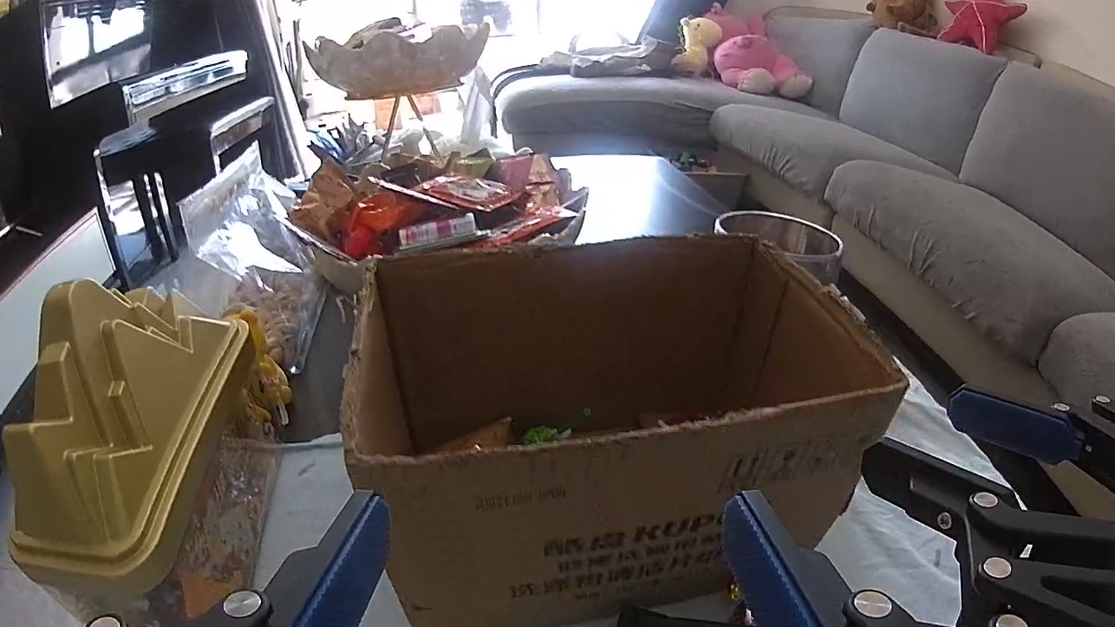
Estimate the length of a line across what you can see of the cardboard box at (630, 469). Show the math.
Physical span ≈ 19.4 cm
Endpoints: (607, 243), (645, 604)
Span in the image = sqrt((645 - 607)^2 + (604 - 243)^2) = 363 px
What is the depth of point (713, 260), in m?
0.30
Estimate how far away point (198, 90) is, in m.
1.39
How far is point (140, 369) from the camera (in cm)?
21.2
